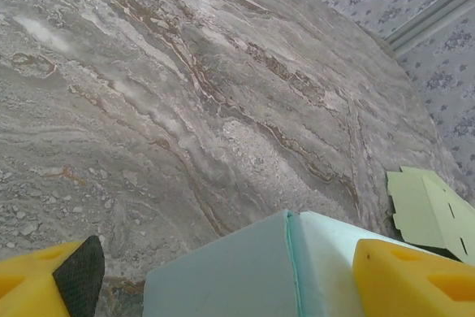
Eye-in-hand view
Prompt: From the fingertips, how would one move along the gripper's axes to arrive at the box located at (256,276)?
Response: Right by 1.0cm, down by 1.0cm and forward by 0.2cm

